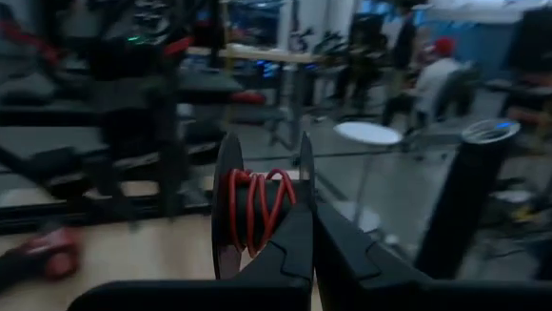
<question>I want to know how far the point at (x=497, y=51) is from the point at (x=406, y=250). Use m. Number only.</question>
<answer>3.755</answer>
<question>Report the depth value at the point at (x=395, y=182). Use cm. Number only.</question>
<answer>285.1</answer>
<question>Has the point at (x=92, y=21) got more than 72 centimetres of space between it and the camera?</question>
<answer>No</answer>
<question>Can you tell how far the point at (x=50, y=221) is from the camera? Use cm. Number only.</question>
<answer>56.3</answer>
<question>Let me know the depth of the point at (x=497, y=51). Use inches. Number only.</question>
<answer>164.6</answer>
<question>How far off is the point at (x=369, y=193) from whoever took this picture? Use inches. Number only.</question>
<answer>102.3</answer>
